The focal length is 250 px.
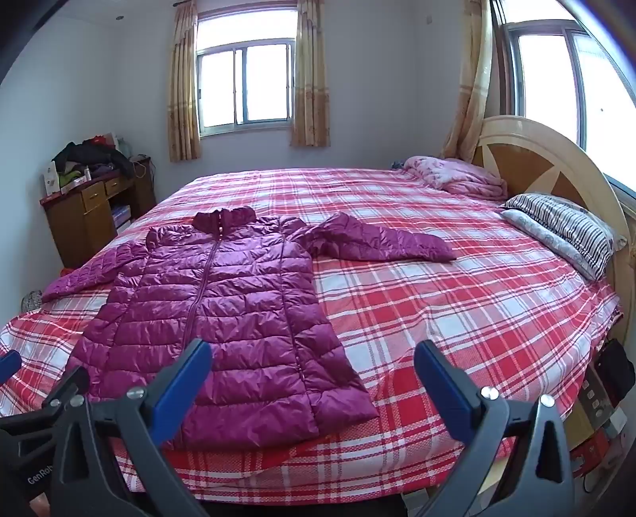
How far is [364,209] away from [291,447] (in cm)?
71.4

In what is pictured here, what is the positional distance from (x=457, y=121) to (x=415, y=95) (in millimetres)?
915

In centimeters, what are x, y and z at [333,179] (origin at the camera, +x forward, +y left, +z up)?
(119.4, -11.7, 47.5)

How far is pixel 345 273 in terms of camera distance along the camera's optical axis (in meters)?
0.46

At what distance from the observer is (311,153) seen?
6.976 feet

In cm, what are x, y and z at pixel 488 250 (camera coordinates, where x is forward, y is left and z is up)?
(54.6, -49.6, 5.7)

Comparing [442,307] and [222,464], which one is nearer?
[222,464]

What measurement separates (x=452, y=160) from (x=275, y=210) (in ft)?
4.32

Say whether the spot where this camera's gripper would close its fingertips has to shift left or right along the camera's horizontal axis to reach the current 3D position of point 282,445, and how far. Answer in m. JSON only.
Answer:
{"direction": "left", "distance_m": 0.030}

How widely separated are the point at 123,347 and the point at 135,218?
7.366 ft

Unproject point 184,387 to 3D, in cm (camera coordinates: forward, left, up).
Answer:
(8.3, 5.3, -4.9)

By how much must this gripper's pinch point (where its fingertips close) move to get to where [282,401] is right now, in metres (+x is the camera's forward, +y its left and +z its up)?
(0.082, 0.028, -0.089)

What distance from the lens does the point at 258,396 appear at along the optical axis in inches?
8.50

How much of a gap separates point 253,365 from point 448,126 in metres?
2.23

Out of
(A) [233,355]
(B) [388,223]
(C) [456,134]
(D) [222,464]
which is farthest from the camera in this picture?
(C) [456,134]

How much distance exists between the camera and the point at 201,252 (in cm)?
48.5

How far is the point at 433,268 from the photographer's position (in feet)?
1.53

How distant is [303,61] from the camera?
1.59 meters

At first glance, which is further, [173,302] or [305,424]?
[173,302]

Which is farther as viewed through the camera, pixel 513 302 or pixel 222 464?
pixel 513 302

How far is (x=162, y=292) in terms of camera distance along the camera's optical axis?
358 millimetres

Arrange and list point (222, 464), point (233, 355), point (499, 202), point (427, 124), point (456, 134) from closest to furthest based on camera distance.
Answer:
point (222, 464)
point (233, 355)
point (499, 202)
point (456, 134)
point (427, 124)

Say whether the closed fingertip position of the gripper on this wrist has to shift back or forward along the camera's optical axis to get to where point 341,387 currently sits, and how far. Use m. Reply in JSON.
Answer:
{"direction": "forward", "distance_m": 0.096}

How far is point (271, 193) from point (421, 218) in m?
0.59

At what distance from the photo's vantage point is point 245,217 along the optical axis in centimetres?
63.6

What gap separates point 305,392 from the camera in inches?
8.65

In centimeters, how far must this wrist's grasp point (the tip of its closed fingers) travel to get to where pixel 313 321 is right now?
18.0
